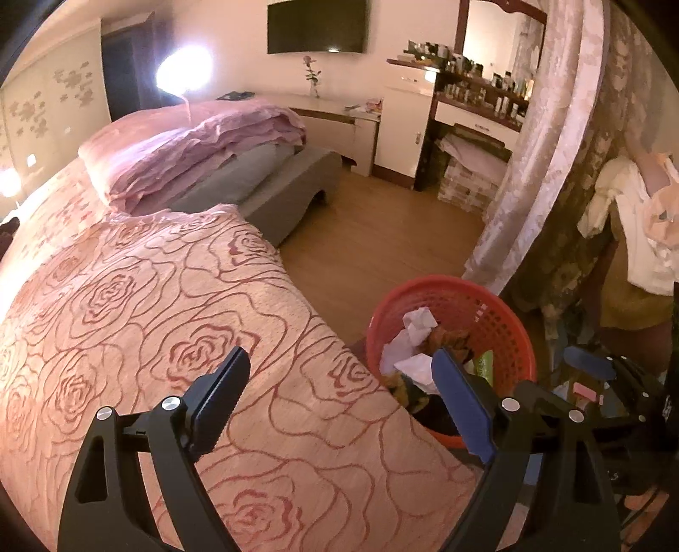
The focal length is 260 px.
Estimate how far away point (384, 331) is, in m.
0.297
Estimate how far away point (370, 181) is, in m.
1.562
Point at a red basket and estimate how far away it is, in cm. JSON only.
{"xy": [458, 303], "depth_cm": 32.4}
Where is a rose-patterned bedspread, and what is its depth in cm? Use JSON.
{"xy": [135, 307], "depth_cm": 20.0}
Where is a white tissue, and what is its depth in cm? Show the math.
Location: (420, 321)
Endpoints: (415, 310), (426, 339)
Size in pixels = √((426 − 415)² + (339 − 310)²) = 31 px
True size ≈ 4.0 cm
Distance = focal length × true size ÷ size in pixels = 260 × 4.0 ÷ 31 = 33.5 cm
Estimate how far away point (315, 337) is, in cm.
20.1
